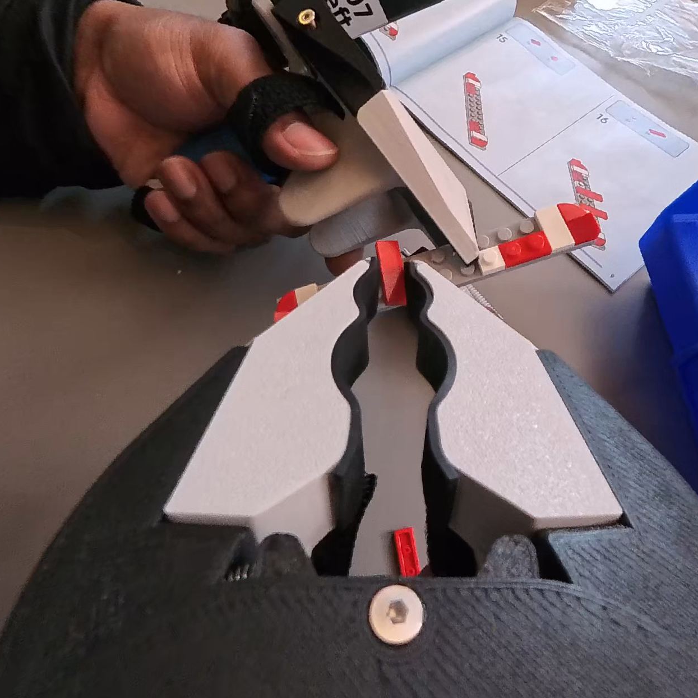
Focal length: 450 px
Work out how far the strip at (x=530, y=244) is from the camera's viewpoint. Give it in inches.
5.6 inches.

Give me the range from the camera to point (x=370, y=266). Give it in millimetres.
123 millimetres.

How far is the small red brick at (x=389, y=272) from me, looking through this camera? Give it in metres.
0.140 metres.

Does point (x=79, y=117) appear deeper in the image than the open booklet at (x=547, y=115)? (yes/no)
No.

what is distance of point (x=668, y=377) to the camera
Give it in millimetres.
211 millimetres.

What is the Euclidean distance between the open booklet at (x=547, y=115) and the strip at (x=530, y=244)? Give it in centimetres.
19.0 centimetres.

